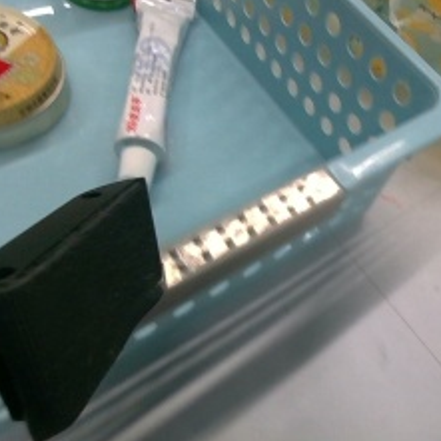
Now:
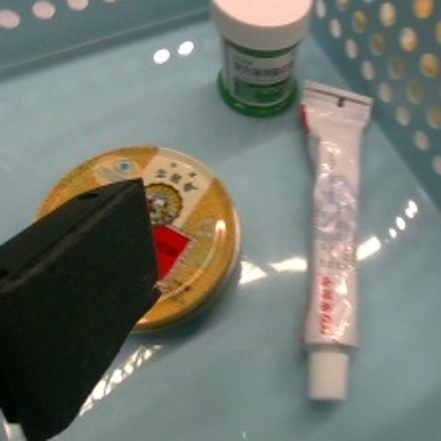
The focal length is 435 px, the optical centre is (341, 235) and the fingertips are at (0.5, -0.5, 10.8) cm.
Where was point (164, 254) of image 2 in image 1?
out of view
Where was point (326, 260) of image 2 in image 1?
[137, 87]
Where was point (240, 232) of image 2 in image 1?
[65, 71]
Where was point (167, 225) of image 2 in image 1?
out of view
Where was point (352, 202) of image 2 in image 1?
[166, 55]
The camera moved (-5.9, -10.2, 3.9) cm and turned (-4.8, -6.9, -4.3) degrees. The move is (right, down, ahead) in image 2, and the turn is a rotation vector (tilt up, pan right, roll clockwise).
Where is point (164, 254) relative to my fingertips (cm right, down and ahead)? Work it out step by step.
Same point in image 1: out of view, so can't triangulate
Estimated depth: about 15.3 cm
Right of the camera = (x - centre x) * depth / focal length = (164 - 341) * 15.3 / 435 = -6.2 cm
Down from the camera = (y - centre y) * depth / focal length = (254 - 235) * 15.3 / 435 = 0.7 cm
Offset = (right, down, depth) - fingertips = (-6.2, 0.7, 15.3) - (0.5, -0.5, 10.8) = (-6.7, 1.2, 4.5) cm
Between the fingers? no
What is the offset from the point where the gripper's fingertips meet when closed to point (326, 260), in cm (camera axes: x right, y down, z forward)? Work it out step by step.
Same point in image 1: (137, 87)
Lens distortion: small
Corrected for the turn = (137, 87) rotated by (4.8, 6.9, 4.3) degrees = (205, 40)
Disparity in y = 40 - 260 = -220 px
Pixels from centre = 40 - 235 = -195 px
Depth = (focal length * move down - pixels from centre * move ahead) / disparity = (435 * (-10.2) - (-195) * 3.9) / (-220) = (-4437 - (-760.5)) / (-220) = -3676.5 / (-220) = 16.7 cm
Right of the camera = (x - centre x) * depth / focal length = (326 - 341) * 16.7 / 435 = -0.6 cm
Down from the camera = (y - centre y) * depth / focal length = (260 - 235) * 16.7 / 435 = 1.0 cm
Offset = (right, down, depth) - fingertips = (-0.6, 1.0, 16.7) - (0.5, -0.5, 10.8) = (-1.1, 1.5, 5.9) cm
Between the fingers? no
